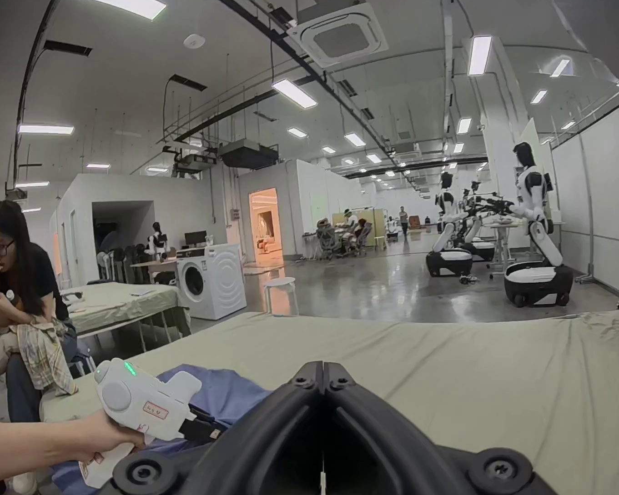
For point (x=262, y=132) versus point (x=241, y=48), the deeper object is point (x=262, y=132).
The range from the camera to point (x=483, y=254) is 413 centimeters.
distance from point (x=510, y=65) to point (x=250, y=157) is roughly 758 centimeters
